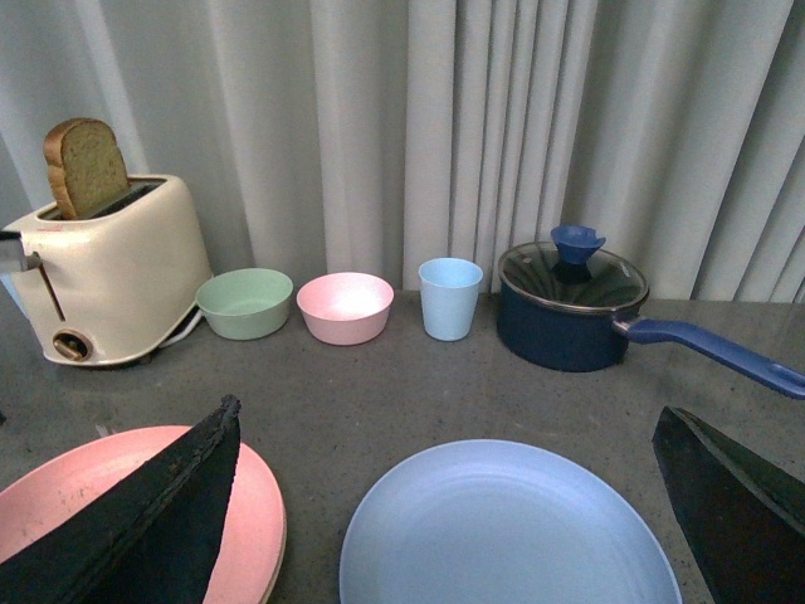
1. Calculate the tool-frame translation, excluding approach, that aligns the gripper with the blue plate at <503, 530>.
Right by 6.8 centimeters and down by 26.7 centimeters.
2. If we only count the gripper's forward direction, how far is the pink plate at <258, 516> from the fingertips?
16.6 centimeters.
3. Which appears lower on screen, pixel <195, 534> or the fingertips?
Pixel <195, 534>.
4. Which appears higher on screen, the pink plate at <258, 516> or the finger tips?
The finger tips.
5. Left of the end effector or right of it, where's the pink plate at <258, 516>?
Left.
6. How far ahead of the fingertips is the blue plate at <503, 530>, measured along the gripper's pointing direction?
16.8 centimeters.
